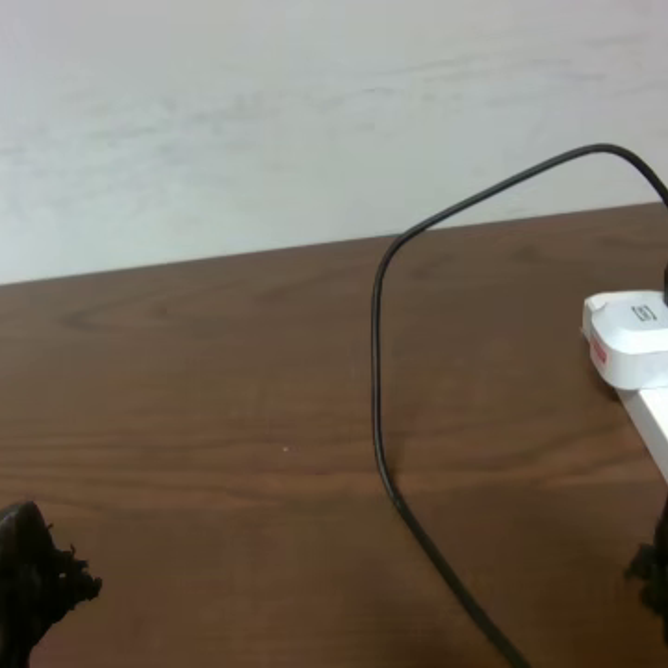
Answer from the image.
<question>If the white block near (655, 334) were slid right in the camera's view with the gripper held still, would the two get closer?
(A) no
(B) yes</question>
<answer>A</answer>
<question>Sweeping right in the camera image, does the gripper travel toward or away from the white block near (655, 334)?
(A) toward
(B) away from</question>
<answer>A</answer>
